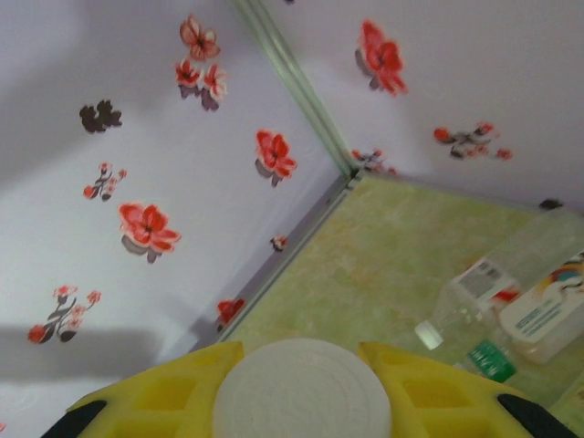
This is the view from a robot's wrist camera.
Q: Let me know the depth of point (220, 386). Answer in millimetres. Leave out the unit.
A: 69
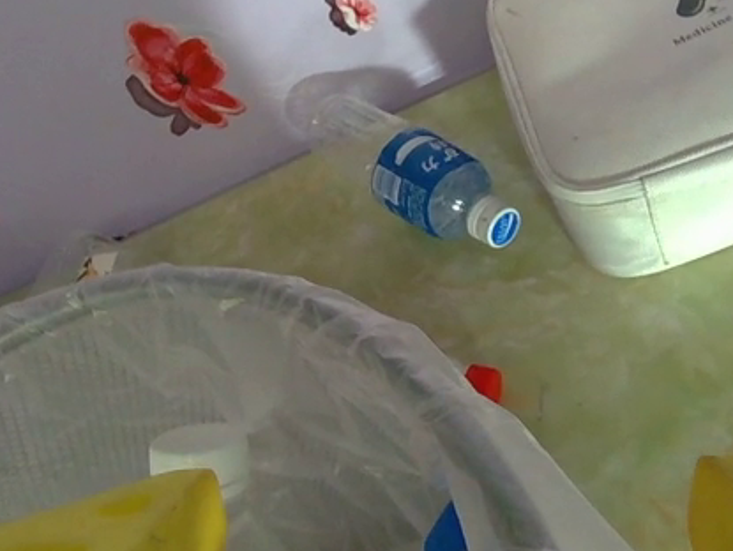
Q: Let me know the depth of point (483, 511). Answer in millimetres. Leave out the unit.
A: 120
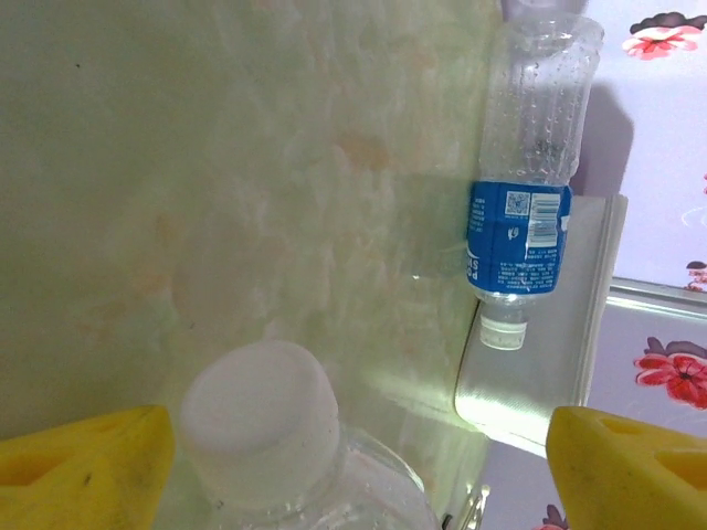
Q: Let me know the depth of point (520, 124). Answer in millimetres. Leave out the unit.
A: 262
